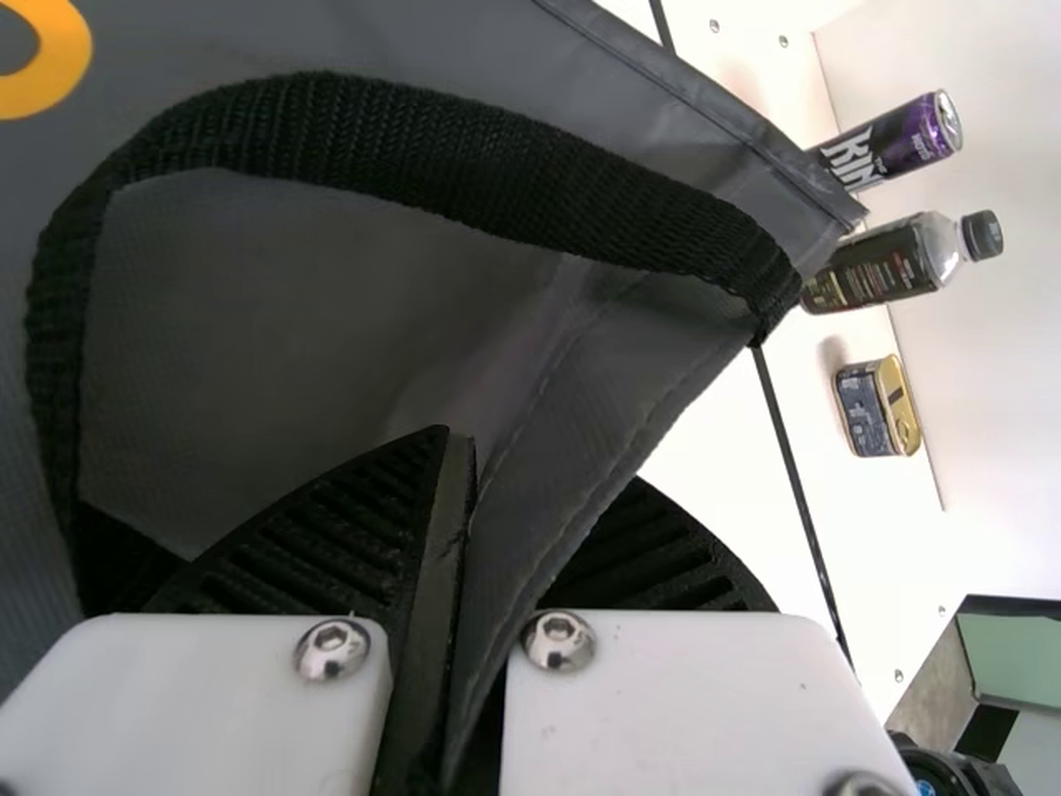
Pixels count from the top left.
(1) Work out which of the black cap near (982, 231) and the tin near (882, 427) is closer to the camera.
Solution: The black cap.
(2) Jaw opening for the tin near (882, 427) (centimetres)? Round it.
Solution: Approx. 7 centimetres.
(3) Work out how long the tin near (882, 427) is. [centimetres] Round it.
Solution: Approx. 10 centimetres.
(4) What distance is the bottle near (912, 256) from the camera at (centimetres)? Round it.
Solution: Approx. 56 centimetres.
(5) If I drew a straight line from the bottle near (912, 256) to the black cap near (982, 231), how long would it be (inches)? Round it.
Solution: Approx. 2 inches.
